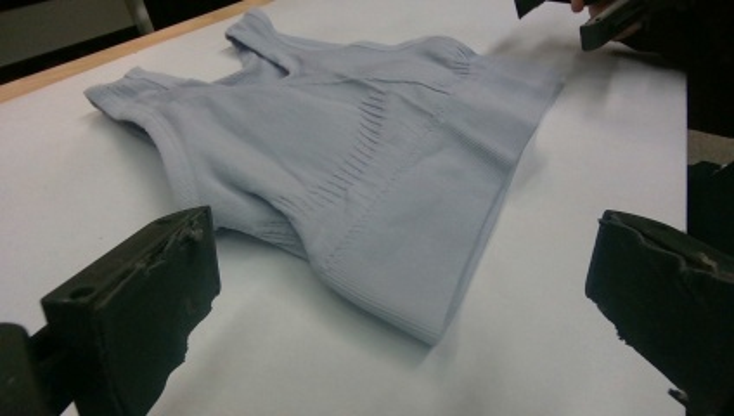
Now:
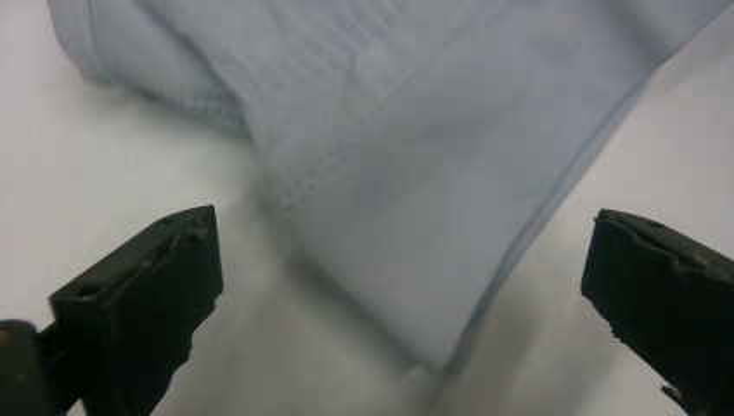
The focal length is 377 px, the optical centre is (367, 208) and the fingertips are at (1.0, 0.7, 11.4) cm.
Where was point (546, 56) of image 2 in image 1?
[448, 176]
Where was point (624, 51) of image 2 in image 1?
[489, 168]
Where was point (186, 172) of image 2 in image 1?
[247, 276]
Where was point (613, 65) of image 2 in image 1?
[486, 176]
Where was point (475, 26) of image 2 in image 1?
[407, 166]
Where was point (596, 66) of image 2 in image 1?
[477, 177]
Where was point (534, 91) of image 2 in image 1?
[447, 194]
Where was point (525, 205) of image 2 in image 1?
[462, 252]
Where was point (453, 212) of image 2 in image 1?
[422, 262]
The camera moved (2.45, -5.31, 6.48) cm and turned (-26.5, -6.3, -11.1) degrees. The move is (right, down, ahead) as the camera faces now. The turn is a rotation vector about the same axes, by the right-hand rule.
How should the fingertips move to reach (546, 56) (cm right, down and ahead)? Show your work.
Same point in image 1: (448, 176)
Lens distortion: small
Without the rotation = (448, 176) rotated by (26.5, 6.3, 11.1) degrees = (535, 0)
Parallax in y = 0 − 56 = -56 px
Pixels from centre = 0 − 208 = -208 px
Depth = (focal length × move down − pixels from centre × move ahead) ÷ parallax = (377 × (-5.31) − (-208) × 6.48) ÷ (-56) = (-2001.87 − (-1347.84)) ÷ (-56) = -654.03 ÷ (-56) = 11.7 cm
Right of the camera = (x − centre x) × depth ÷ focal length = (546 − 367) × 11.7 ÷ 377 = 5.6 cm
Down from the camera = (y − centre y) × depth ÷ focal length = (56 − 208) × 11.7 ÷ 377 = -4.7 cm
Offset = (right, down, depth) − fingertips = (5.6, -4.7, 11.7) − (1.0, 0.7, 11.4) = (4.6, -5.4, 0.3) cm
Is that point where the fingertips would close? no
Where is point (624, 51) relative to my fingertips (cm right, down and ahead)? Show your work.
Same point in image 1: (489, 168)
Lens distortion: small
Without the rotation = (489, 168) rotated by (26.5, 6.3, 11.1) degrees = (588, -2)
Parallax in y = -2 − 51 = -53 px
Pixels from centre = -2 − 208 = -210 px
Depth = (focal length × move down − pixels from centre × move ahead) ÷ parallax = (377 × (-5.31) − (-210) × 6.48) ÷ (-53) = (-2001.87 − (-1360.8)) ÷ (-53) = -641.07 ÷ (-53) = 12.1 cm
Right of the camera = (x − centre x) × depth ÷ focal length = (624 − 367) × 12.1 ÷ 377 = 8.2 cm
Down from the camera = (y − centre y) × depth ÷ focal length = (51 − 208) × 12.1 ÷ 377 = -5.0 cm
Offset = (right, down, depth) − fingertips = (8.2, -5.0, 12.1) − (1.0, 0.7, 11.4) = (7.2, -5.7, 0.7) cm
Is that point where the fingertips would close? no
